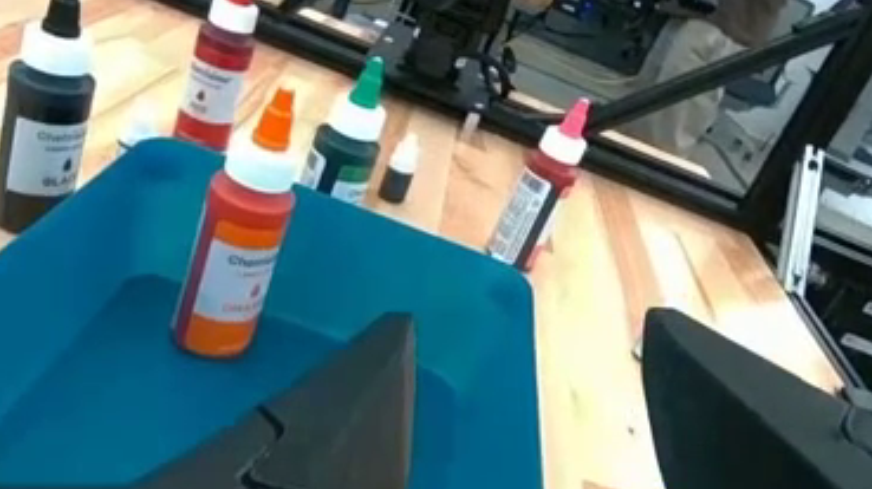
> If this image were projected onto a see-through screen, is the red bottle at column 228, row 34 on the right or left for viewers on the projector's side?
left
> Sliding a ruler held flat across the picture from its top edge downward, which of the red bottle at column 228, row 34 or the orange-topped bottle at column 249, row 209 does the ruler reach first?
the red bottle
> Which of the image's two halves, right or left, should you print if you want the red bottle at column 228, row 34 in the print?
left
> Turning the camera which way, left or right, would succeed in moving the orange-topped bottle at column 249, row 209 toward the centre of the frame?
left
